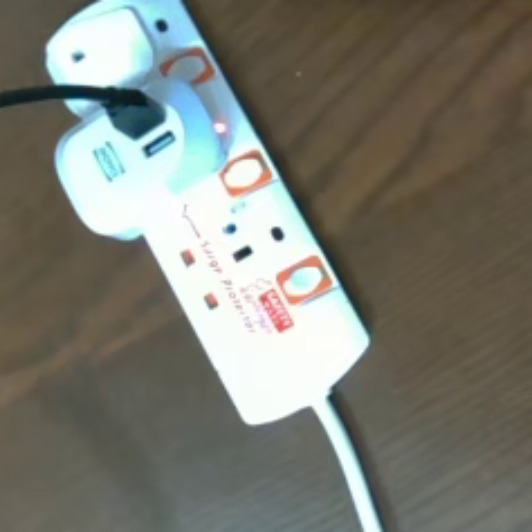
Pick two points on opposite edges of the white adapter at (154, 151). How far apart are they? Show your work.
Real size ~ 20.6 cm
Edges: (76, 13), (301, 407)
Size in pixels = sqrt((301 - 76)**2 + (407 - 13)**2) = 454 px
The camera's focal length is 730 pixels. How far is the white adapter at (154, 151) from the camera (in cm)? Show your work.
Distance from the camera = focal length * real size / size in pixels = 730 * 20.6 / 454 = 33.1 cm
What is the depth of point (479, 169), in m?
0.318
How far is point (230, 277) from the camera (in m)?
0.320
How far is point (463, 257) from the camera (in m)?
0.321
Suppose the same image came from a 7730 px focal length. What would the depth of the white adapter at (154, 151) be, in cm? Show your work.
Distance from the camera = focal length * real size / size in pixels = 7730 * 20.6 / 454 = 350.7 cm
